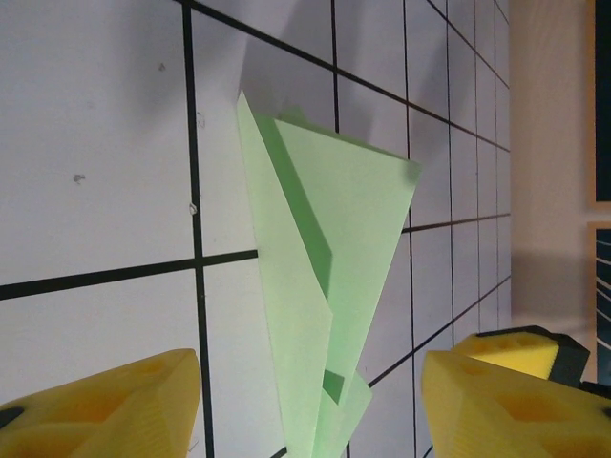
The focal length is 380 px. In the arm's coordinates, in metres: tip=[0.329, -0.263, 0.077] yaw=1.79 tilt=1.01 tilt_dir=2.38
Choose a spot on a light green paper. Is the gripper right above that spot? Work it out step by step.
Light green paper: at (298, 310)
Where the gripper would land: (159, 330)
Offset right in the image ≈ 0.046 m
Offset up in the image ≈ 0.003 m
Image right, in the arm's axes = (cos(yaw), sin(yaw)) = (cos(1.79), sin(1.79)) = (-0.217, 0.976)
Image up, in the arm's axes = (-sin(yaw), cos(yaw)) = (-0.976, -0.217)
Move = offset right × image right + offset up × image up = 0.046 × (-0.217, 0.976) + 0.003 × (-0.976, -0.217) = (-0.013, 0.044) m
New position = tip + move = (0.329, -0.263) + (-0.013, 0.044) = (0.316, -0.219) m
Distance to move = √((-0.013)² + 0.044²) = 0.046 m
Lined up (within 0.02 m)? 0.046 ≥ 0.02, so no
